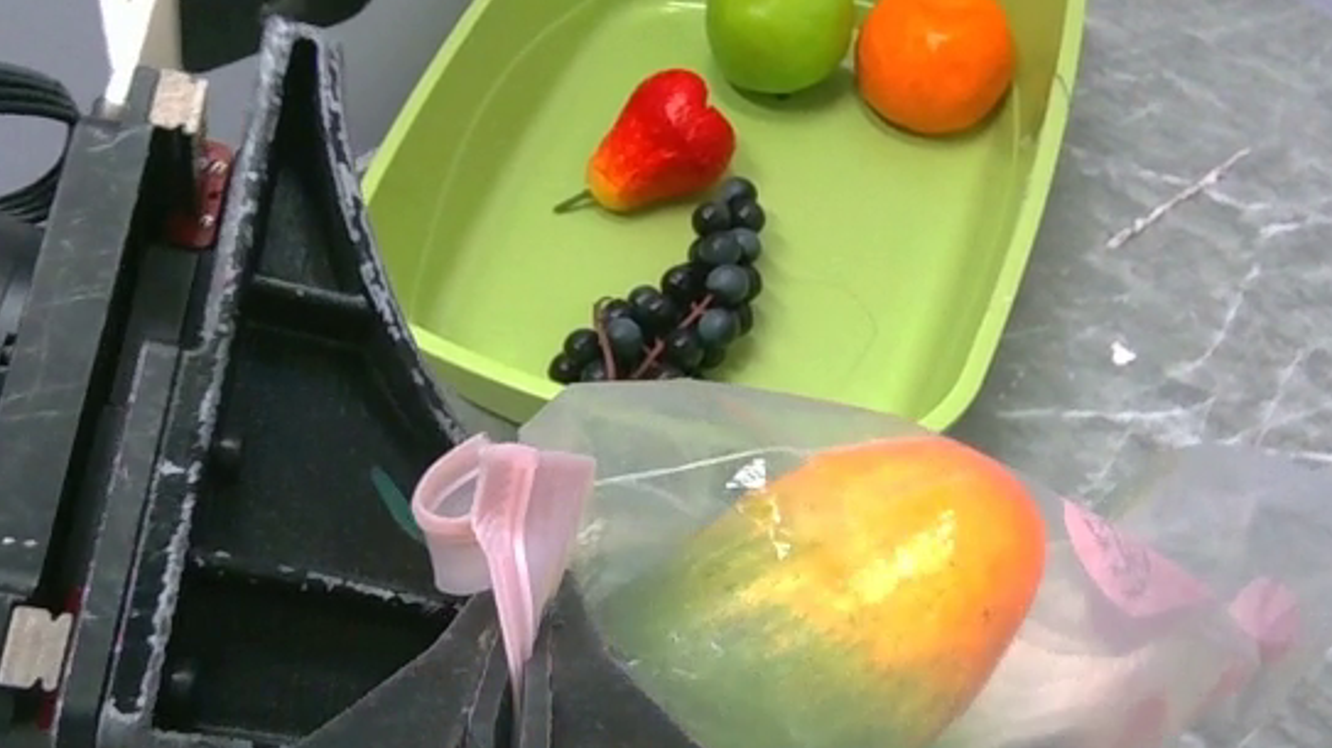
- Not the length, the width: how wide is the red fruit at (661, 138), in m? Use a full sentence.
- The estimated width of the red fruit at (661, 138) is 0.059 metres.
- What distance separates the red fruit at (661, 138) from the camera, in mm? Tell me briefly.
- The depth of the red fruit at (661, 138) is 520 millimetres.
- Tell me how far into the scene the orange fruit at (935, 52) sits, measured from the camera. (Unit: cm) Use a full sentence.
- The distance between the lens and the orange fruit at (935, 52) is 53.0 centimetres.
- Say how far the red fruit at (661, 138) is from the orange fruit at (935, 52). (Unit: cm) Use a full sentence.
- As the crow flies, the red fruit at (661, 138) to the orange fruit at (935, 52) is 14.6 centimetres.
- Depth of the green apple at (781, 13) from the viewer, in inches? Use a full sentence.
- From the lens, the green apple at (781, 13) is about 21.1 inches away.
